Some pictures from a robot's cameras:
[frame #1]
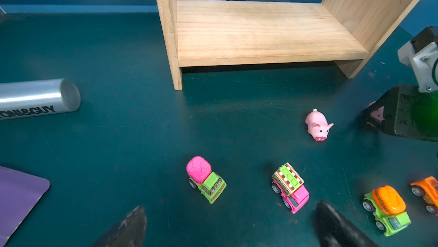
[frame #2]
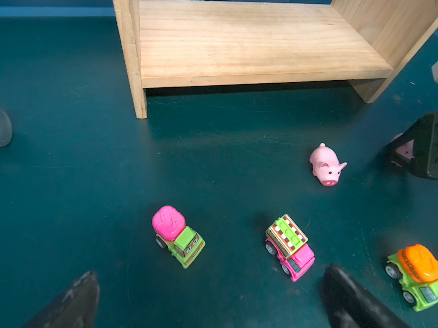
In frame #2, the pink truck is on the right.
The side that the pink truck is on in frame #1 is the right.
